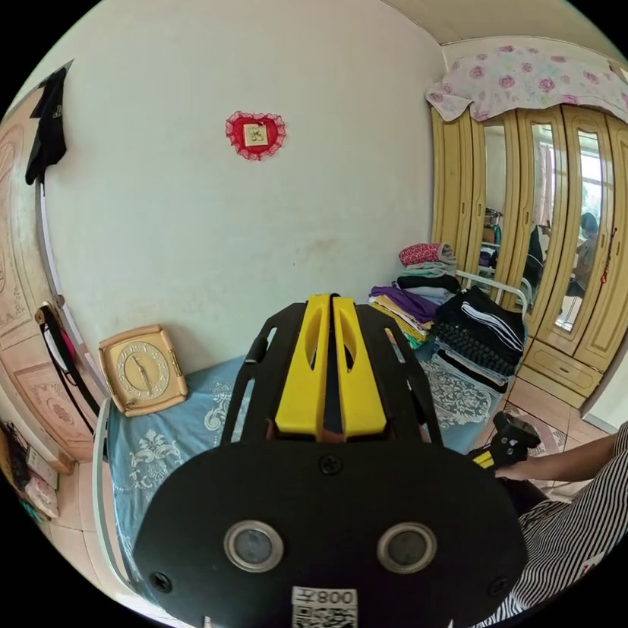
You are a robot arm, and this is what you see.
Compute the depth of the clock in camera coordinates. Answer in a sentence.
From the viewpoint of this photo, the clock is 752 mm away.
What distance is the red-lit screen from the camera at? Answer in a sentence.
I don't see any red-lit screen in this image.
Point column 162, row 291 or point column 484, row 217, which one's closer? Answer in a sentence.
Between point column 484, row 217 and point column 162, row 291, the one closer to the camera is point column 162, row 291.
